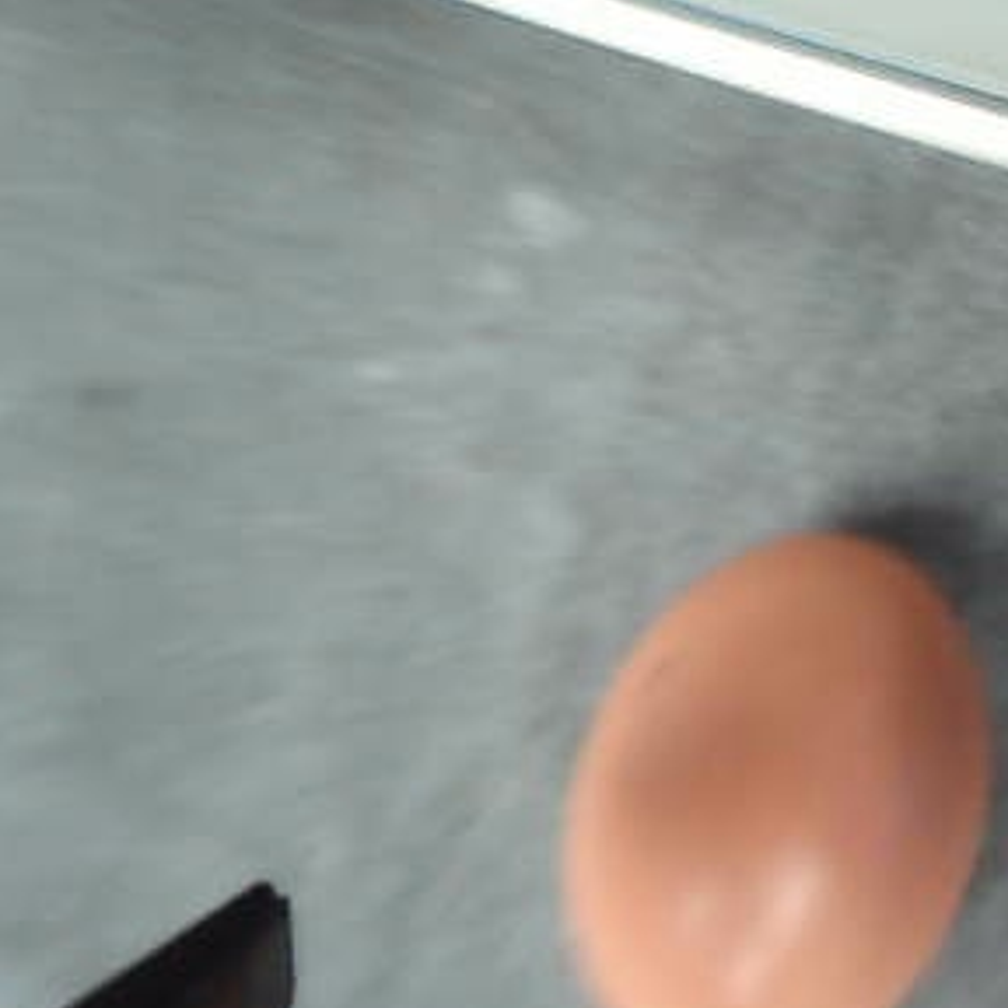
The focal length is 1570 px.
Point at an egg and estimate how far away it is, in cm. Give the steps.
Position in the image: (778, 799)
Edge pixels: (582, 746), (968, 875)
Apparent size = √((968 - 582)² + (875 - 746)²) = 407 px
Real size ≈ 4.3 cm
Depth = focal length × real size / apparent size = 1570 × 4.3 / 407 = 16.6 cm
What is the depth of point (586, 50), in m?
0.218
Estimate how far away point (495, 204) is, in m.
0.217
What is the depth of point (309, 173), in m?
0.226
